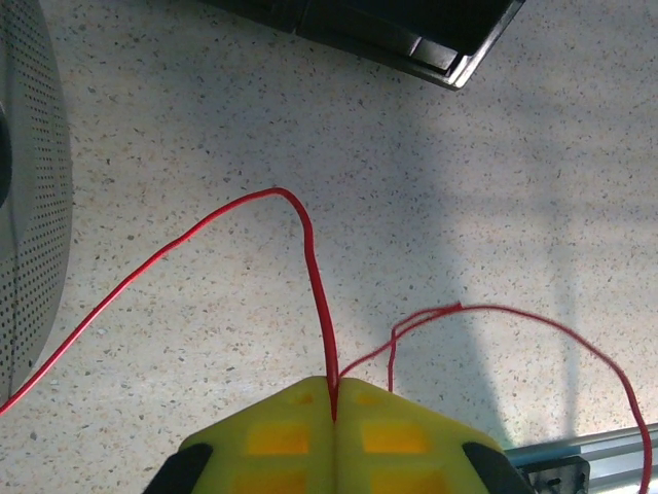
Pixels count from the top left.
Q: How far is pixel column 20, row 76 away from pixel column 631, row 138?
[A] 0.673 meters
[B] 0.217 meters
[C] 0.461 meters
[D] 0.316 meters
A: C
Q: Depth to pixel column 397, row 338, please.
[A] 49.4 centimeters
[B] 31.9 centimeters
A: B
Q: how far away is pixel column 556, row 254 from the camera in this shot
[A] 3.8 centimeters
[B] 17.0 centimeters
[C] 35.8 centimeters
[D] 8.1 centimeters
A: C
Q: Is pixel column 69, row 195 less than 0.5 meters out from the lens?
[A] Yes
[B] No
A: A
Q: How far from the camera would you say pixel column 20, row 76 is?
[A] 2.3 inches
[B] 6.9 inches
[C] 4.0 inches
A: B
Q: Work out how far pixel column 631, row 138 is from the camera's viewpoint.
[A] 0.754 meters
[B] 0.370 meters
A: B
